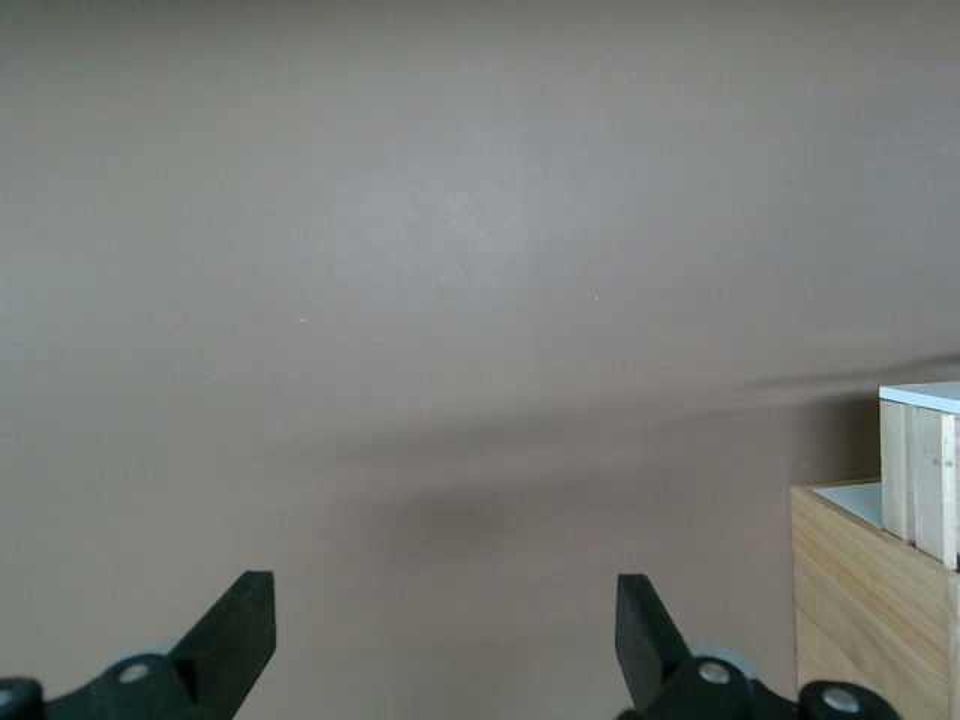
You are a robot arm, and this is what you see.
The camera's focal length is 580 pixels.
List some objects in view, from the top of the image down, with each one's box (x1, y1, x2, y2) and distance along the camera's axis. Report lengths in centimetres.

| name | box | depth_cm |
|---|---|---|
| white-topped wooden block | [879, 382, 960, 568] | 40.4 |
| light wooden box | [792, 486, 960, 720] | 45.3 |

